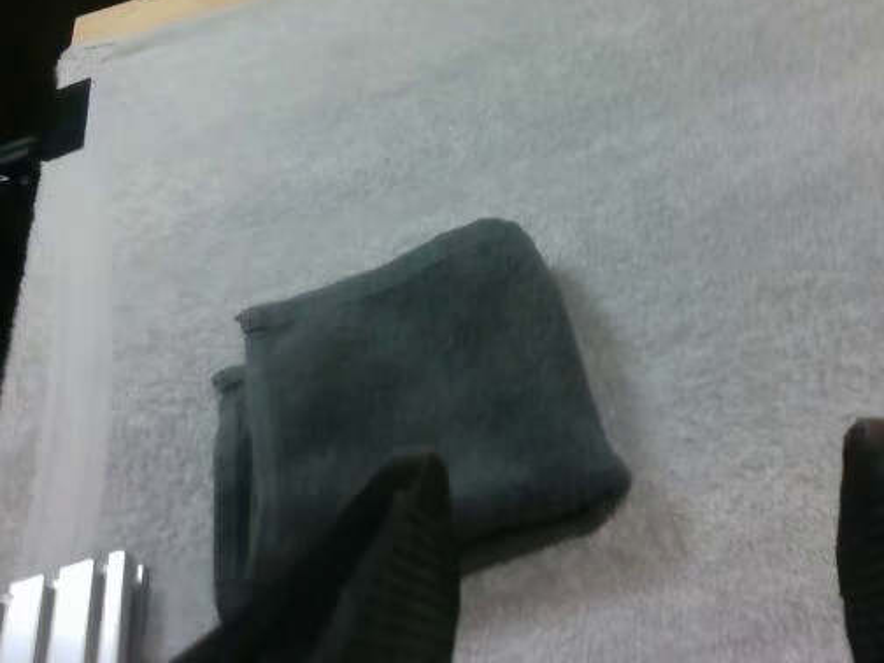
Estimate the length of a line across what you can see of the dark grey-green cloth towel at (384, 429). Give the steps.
Real size ≈ 14.5 cm
Edges: (216, 492), (580, 358)
Size in pixels = √((580 − 216)² + (492 − 358)²) = 388 px
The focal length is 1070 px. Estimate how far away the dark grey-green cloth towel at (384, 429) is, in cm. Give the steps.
Depth = focal length × real size / size in pixels = 1070 × 14.5 / 388 = 40.0 cm
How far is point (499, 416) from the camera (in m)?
0.401
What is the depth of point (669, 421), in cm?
42.6
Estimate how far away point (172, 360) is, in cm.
50.3
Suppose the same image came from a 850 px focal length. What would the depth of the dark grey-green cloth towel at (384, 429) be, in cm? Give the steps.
Depth = focal length × real size / size in pixels = 850 × 14.5 / 388 = 31.8 cm
